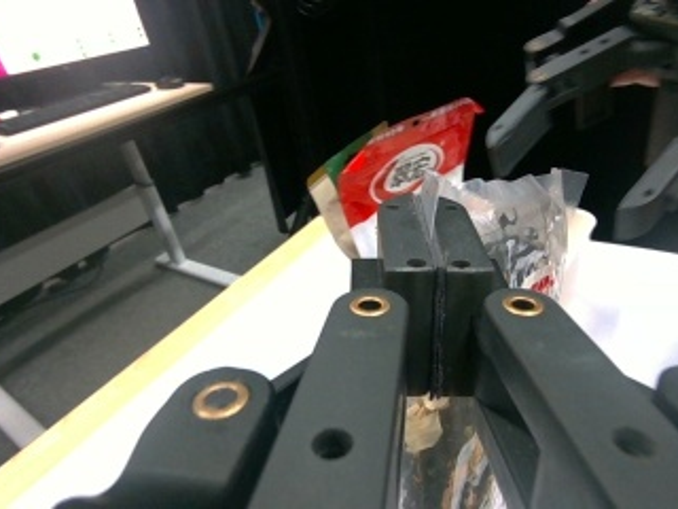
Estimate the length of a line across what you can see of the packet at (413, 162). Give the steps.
True span ≈ 16.8 cm
Edges: (347, 220), (478, 106)
Span in the image = √((478 - 347)² + (220 - 106)²) = 174 px
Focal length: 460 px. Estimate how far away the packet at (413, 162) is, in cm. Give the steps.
Distance from the camera = focal length × true span / span in the image = 460 × 16.8 / 174 = 44.4 cm
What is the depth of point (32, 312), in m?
1.82
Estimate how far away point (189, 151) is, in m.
2.44
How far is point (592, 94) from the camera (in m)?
0.24
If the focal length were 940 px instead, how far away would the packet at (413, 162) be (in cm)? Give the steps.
Distance from the camera = focal length × true span / span in the image = 940 × 16.8 / 174 = 90.8 cm
